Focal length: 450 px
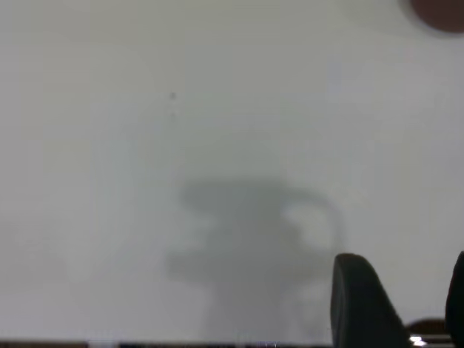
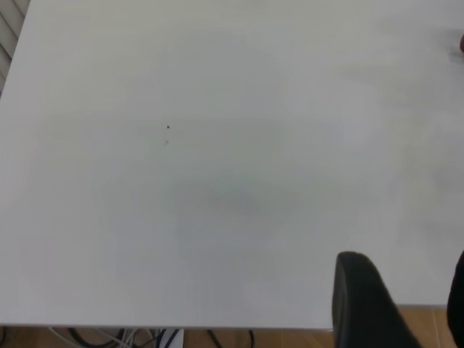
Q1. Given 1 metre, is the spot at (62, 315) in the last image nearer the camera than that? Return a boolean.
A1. true

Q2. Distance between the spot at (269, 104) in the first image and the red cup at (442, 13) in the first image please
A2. 0.176 metres

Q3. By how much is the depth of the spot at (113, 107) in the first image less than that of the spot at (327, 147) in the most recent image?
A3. 0.075 metres

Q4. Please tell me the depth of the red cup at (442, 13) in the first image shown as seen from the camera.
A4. 0.417 metres

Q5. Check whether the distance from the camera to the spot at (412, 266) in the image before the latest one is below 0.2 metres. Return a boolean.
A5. false

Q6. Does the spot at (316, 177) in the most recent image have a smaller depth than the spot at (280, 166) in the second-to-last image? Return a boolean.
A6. false

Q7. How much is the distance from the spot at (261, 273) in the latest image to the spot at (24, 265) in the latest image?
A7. 0.248 metres

